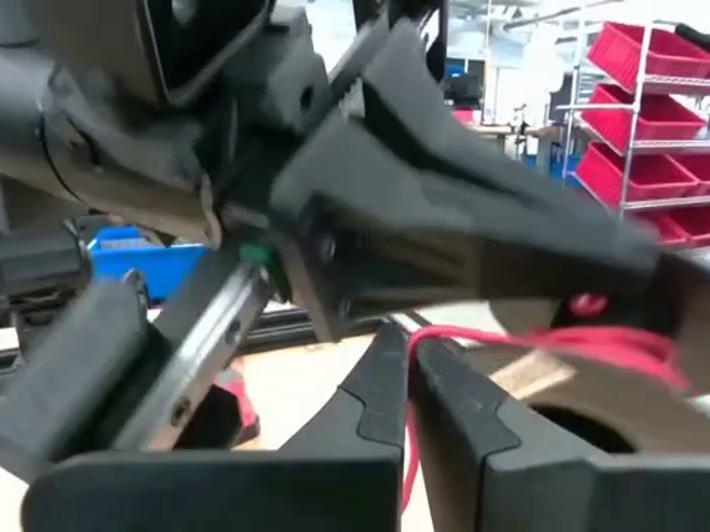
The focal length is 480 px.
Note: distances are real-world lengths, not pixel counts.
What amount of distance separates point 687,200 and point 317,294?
3341mm

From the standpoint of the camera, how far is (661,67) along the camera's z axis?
2428 mm

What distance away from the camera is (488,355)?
4.17 inches

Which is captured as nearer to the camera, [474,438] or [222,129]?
[474,438]

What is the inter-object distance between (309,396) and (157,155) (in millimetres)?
381

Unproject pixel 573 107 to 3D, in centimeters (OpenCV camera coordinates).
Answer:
(127.0, -92.5, 275.8)

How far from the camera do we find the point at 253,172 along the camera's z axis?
0.110m

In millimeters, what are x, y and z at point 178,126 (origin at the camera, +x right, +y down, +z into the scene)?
(-40, -32, 110)

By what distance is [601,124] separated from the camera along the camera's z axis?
2.643m

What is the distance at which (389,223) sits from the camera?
101mm

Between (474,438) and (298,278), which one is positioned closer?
(474,438)

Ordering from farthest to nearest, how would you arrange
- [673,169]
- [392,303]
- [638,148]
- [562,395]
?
[673,169], [638,148], [392,303], [562,395]

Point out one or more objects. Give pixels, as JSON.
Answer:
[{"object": "thin red-orange cord", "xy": [539, 340]}]

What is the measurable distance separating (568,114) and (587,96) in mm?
154

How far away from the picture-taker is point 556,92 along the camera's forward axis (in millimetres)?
3057

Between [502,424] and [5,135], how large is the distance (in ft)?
0.527

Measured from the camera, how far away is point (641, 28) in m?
2.441

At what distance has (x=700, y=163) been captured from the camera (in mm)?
2910
